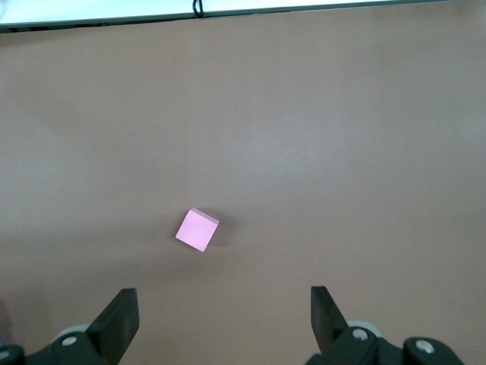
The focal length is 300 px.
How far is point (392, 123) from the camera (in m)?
0.637
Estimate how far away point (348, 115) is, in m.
0.634
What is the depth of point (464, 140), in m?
0.642
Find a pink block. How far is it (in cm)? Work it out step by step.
Location: (198, 227)
Opposite edges: (189, 244), (205, 213)
Size in the image = sqrt((205 - 189)^2 + (244 - 213)^2) = 35 px
Physical size ≈ 6.5 cm
Depth = focal length * physical size / size in the image = 300 * 6.5 / 35 = 55.7 cm
